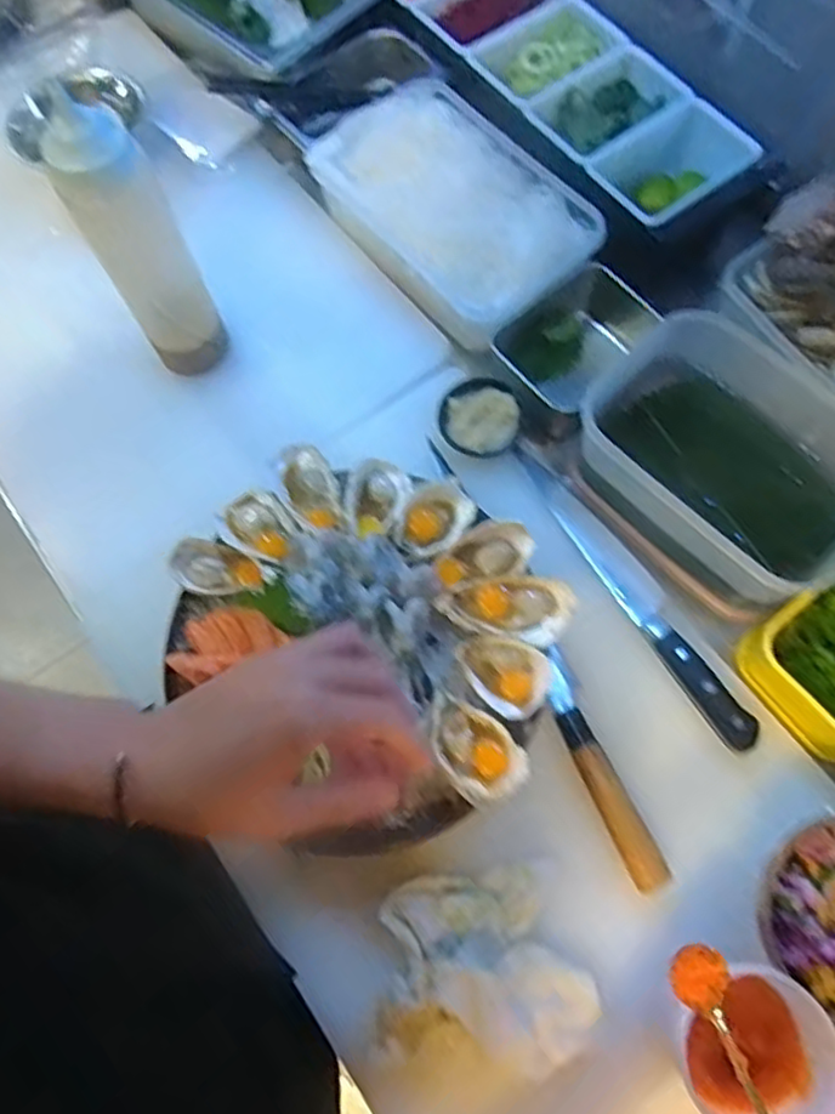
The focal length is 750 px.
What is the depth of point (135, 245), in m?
0.559
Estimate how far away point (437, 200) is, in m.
0.675
